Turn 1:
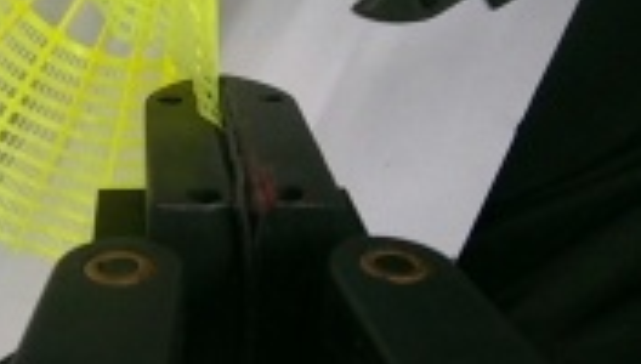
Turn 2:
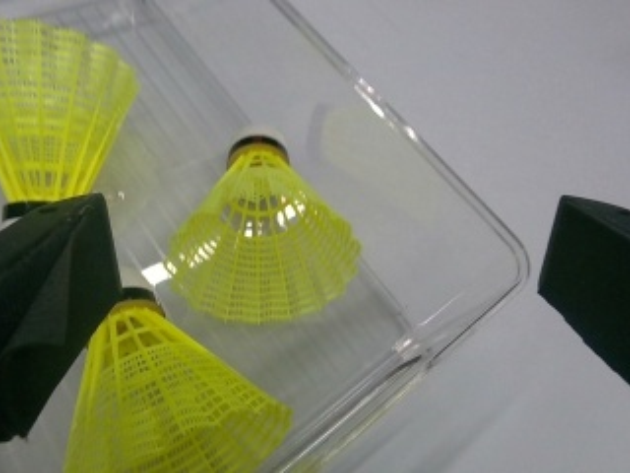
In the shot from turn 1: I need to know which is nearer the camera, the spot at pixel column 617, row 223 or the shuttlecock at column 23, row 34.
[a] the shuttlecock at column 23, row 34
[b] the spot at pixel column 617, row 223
[a] the shuttlecock at column 23, row 34

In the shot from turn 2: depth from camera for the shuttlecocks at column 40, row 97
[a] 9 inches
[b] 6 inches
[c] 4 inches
[b] 6 inches

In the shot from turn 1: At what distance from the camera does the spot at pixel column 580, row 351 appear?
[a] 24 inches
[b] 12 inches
[b] 12 inches

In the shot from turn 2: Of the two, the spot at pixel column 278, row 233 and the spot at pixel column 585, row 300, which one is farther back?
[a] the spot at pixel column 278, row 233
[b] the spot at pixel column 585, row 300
[a] the spot at pixel column 278, row 233

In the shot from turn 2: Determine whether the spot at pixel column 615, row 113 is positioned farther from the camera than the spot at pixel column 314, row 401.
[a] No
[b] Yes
[b] Yes

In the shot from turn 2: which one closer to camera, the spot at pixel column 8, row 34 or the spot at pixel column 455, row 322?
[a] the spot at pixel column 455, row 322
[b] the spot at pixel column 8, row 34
[b] the spot at pixel column 8, row 34

